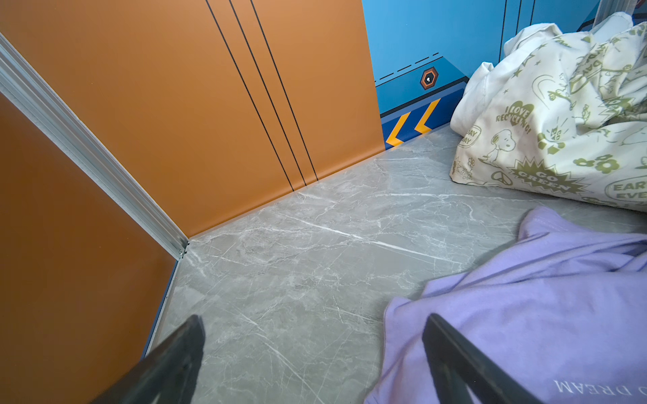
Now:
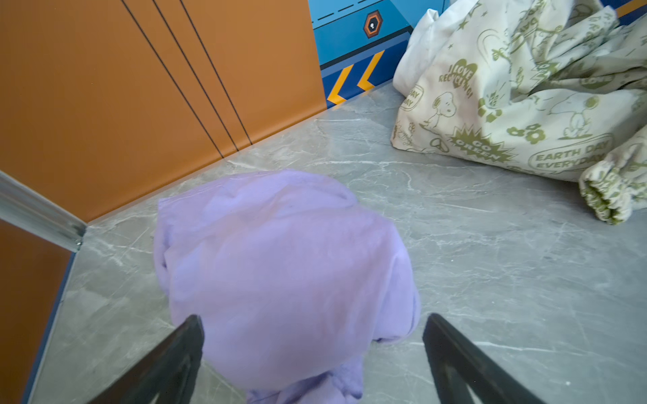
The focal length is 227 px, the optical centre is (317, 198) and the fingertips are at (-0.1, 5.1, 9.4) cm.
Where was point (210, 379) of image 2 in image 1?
[283, 369]
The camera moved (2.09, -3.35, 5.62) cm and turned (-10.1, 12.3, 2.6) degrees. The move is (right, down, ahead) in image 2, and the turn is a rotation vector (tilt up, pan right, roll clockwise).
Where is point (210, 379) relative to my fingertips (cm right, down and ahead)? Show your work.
In image 1: (283, 369)
Lens distortion: small
With the camera's turn undone = (283, 369) rotated by (10.1, -12.3, -2.6) degrees = (244, 322)
Shift in y = 322 - 379 = -57 px
Pixels from centre = 322 - 198 = 124 px
Depth = (focal length * move down - pixels from centre * move ahead) / shift = (227 * (-3.35) - 124 * 5.62) / (-57) = (-760.45 - 696.88) / (-57) = -1457.33 / (-57) = 25.6 cm
Right of the camera: about -12.1 cm
Down from the camera: about 19.1 cm
From the fingertips = (right, down, depth) - fingertips = (-12.1, 19.1, 25.6) - (-0.1, 5.1, 9.4) = (-12.0, 14.0, 16.2) cm
Between the fingers? no
